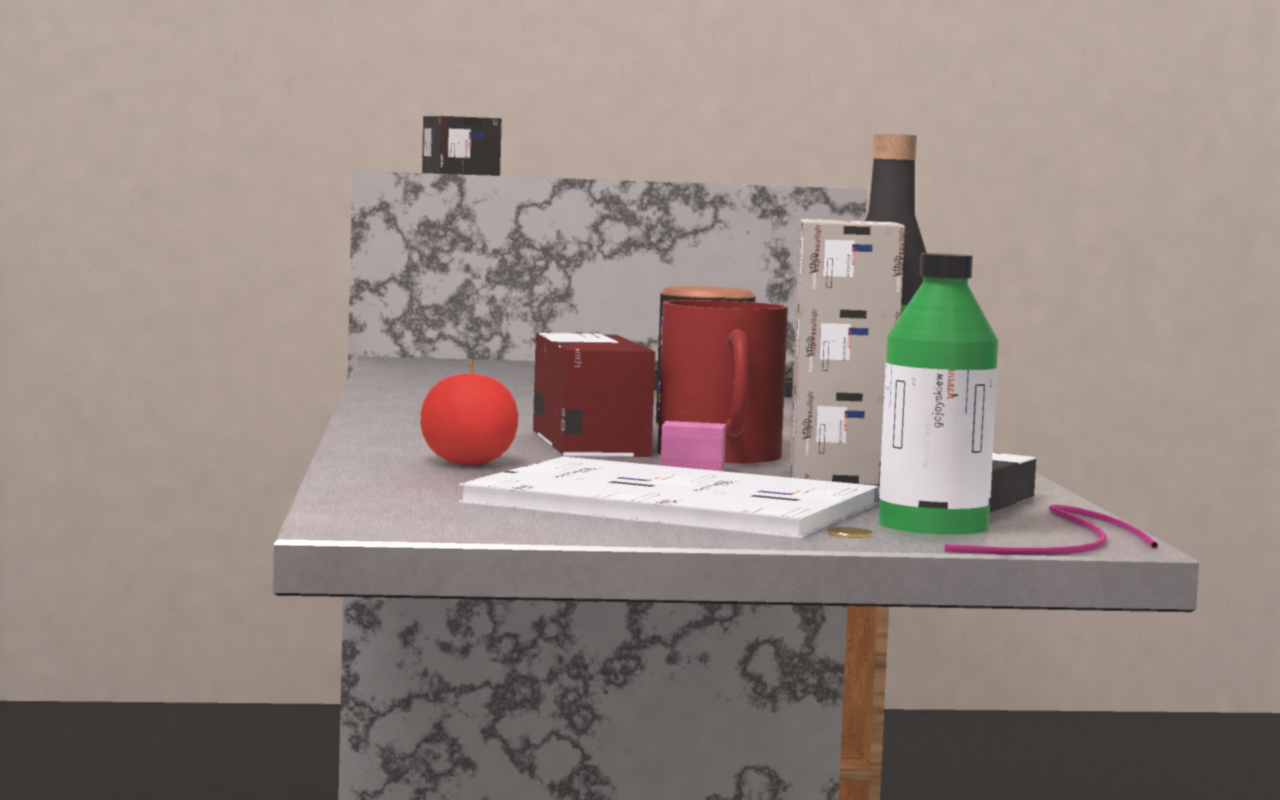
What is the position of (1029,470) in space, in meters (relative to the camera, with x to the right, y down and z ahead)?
(0.249, 0.045, 1.411)

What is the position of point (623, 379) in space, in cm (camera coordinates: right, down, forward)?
(-1.2, -1.4, 154.3)

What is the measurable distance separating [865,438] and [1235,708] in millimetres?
3050

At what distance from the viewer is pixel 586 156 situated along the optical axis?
402.7cm

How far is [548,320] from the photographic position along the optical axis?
2.249m

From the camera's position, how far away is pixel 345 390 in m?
1.913

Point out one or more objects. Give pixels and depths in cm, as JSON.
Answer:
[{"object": "mug", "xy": [726, 372], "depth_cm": 152.9}, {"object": "box", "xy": [594, 394], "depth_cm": 154.0}]

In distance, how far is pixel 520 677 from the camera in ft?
7.506

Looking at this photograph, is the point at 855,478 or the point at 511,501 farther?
the point at 855,478

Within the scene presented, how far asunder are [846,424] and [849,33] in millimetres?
2702

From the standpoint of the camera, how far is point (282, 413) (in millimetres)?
4022

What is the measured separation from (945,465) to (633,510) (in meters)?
0.181

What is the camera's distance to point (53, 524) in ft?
13.130

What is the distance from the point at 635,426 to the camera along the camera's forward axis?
60.96 inches

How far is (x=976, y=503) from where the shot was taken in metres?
1.273

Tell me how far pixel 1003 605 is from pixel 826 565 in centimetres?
10.1

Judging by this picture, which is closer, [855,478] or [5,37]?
[855,478]

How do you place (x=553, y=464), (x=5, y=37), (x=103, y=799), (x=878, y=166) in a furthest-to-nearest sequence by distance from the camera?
(x=5, y=37) → (x=103, y=799) → (x=878, y=166) → (x=553, y=464)
